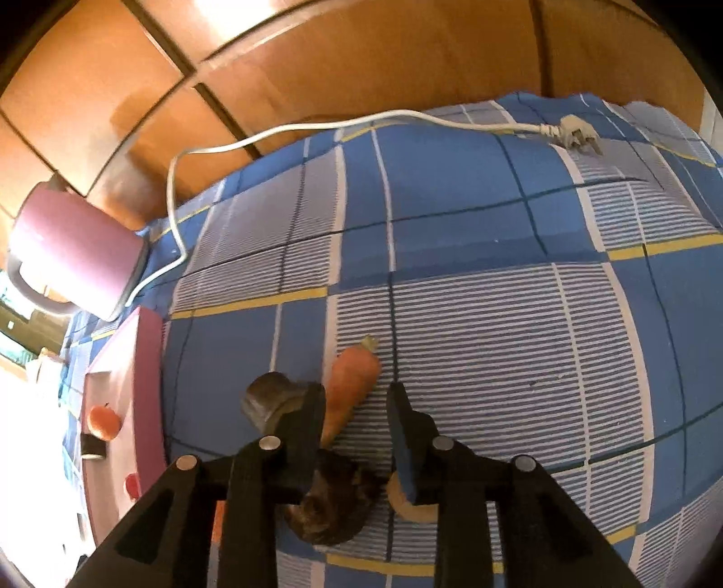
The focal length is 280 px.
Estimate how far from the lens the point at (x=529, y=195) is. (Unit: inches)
5.3 inches.
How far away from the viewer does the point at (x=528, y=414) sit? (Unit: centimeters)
10.0 centimeters.
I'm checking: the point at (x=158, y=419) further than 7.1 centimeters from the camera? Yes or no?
Yes.
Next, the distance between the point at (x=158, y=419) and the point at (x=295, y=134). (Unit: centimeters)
32.0 centimeters.
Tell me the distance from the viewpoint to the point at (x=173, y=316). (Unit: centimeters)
21.8 centimeters.
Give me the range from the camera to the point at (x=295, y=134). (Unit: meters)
0.268 meters.
